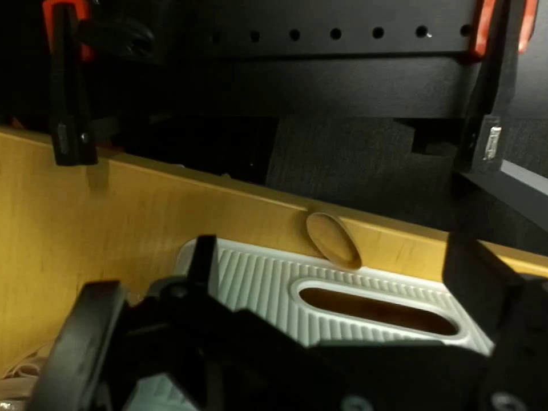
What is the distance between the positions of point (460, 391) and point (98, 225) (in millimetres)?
308

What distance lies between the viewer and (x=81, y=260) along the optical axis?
0.34 m

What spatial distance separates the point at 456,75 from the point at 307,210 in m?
0.13

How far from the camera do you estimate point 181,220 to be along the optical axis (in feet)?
1.06

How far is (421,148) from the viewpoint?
329 millimetres

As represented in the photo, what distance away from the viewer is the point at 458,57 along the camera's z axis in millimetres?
265

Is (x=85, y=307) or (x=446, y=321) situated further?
(x=446, y=321)

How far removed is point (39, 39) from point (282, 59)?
0.17 metres

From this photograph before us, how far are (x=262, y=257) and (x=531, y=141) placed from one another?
3.287 feet

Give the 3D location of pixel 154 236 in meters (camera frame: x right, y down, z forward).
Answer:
(-0.095, 0.024, 0.331)

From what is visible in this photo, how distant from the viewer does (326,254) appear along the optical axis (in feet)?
0.99

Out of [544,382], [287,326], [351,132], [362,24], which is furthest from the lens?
[351,132]

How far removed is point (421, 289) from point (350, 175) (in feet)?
2.64

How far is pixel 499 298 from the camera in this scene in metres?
0.13

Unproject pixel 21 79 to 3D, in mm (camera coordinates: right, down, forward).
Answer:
(-182, -91, 296)

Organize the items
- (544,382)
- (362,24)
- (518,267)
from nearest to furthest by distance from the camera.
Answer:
(544,382)
(362,24)
(518,267)

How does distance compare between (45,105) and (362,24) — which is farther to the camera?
(45,105)

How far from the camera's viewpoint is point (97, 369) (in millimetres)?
85

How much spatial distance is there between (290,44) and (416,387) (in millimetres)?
231

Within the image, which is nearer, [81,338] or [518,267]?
[81,338]

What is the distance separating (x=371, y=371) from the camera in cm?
8.8

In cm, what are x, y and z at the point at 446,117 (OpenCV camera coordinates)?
(11.3, -5.7, 27.9)

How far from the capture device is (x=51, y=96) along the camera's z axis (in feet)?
0.87
